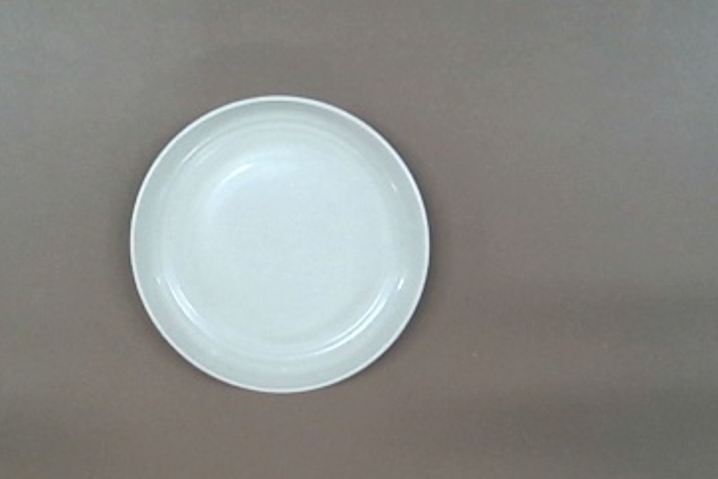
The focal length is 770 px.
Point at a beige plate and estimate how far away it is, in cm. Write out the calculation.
Pixel: (279, 242)
Edge pixels: (174, 138), (386, 351)
Span in pixels = √((386 − 174)² + (351 − 138)²) = 301 px
True span ≈ 20.0 cm
Distance from the camera = focal length × true span ÷ span in pixels = 770 × 20.0 ÷ 301 = 51.2 cm
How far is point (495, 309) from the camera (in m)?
0.541
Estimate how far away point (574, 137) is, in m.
0.517
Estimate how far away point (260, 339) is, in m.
0.541
